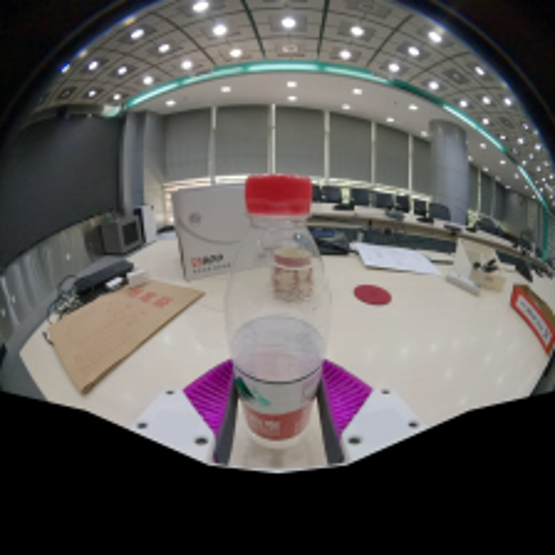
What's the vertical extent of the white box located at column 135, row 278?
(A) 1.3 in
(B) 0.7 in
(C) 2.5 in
(A)
